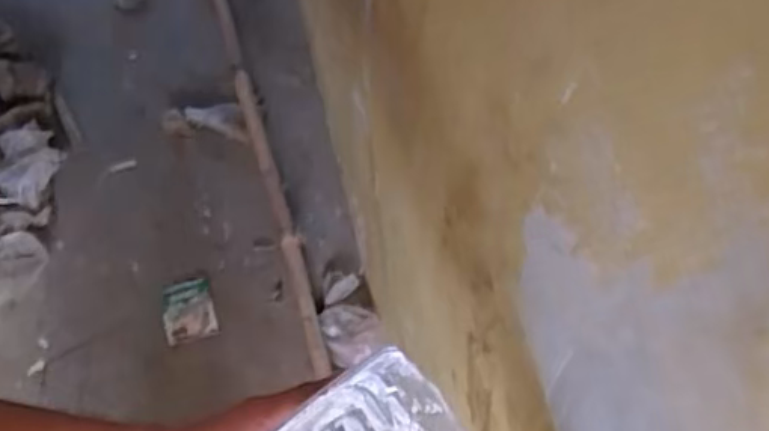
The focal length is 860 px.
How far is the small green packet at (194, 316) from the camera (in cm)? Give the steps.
Opposite edges: (181, 282), (196, 341)
Real size ~ 11.7 cm
Size in pixels = sqrt((196 - 181)**2 + (341 - 282)**2) = 61 px
Distance from the camera = focal length * real size / size in pixels = 860 * 11.7 / 61 = 165.0 cm
